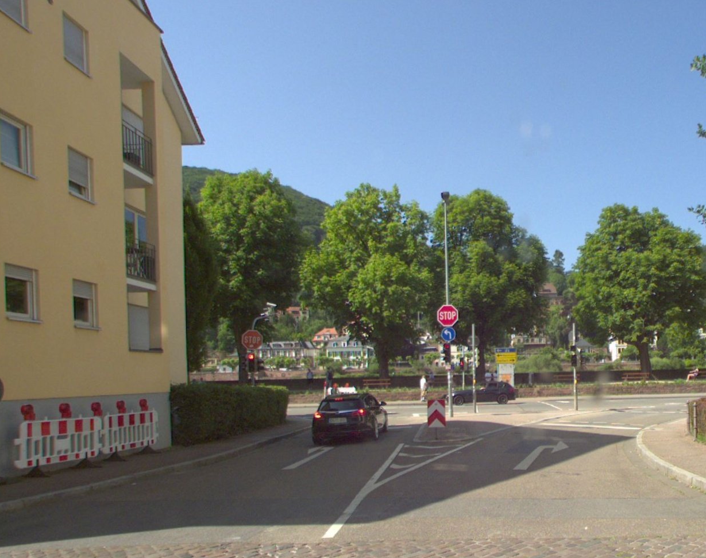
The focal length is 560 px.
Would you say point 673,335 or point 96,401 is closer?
point 96,401

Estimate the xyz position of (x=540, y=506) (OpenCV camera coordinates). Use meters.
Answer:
(2.34, 2.80, 6.40)

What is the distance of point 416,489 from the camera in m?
8.13

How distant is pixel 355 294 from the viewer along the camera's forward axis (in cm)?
4085

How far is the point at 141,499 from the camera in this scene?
9094 mm

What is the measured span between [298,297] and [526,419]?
26393 mm

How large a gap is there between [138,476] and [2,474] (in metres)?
2.15

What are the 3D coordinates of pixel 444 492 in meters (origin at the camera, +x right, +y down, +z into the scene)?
(1.31, 3.02, 7.67)

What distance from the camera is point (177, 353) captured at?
65.0 ft

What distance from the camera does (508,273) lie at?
40.8 metres

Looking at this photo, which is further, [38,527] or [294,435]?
[294,435]

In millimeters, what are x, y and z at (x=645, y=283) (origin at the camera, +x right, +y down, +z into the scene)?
(22538, -89, 40018)

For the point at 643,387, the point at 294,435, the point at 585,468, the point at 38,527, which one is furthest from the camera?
the point at 643,387

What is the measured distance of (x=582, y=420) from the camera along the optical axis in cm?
1945

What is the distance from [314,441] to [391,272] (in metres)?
25.1

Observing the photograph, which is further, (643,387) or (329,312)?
(329,312)

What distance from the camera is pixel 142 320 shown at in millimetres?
18385

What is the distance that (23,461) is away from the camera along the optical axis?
11.2 metres

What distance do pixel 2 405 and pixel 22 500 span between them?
2.94 meters

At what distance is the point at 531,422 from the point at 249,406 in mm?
10021

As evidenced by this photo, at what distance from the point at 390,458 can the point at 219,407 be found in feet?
23.5

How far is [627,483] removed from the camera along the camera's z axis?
7498mm

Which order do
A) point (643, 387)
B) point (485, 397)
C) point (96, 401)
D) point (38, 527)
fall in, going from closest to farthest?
point (38, 527) → point (96, 401) → point (485, 397) → point (643, 387)
